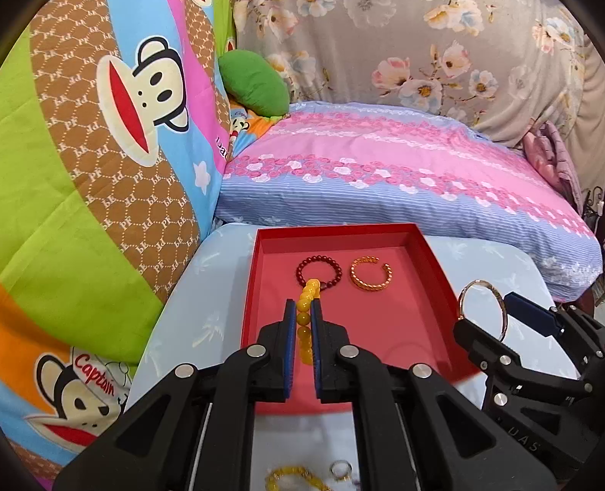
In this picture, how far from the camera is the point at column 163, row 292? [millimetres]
294
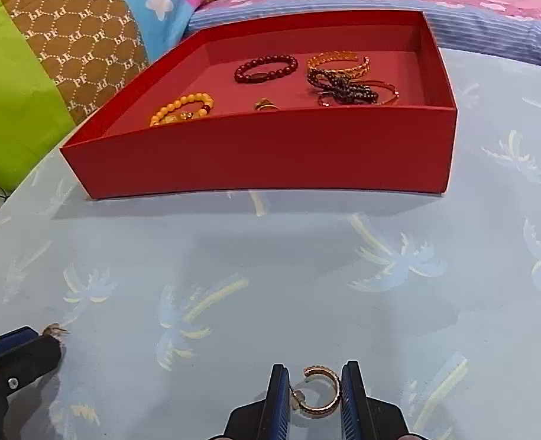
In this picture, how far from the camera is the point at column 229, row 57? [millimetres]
395
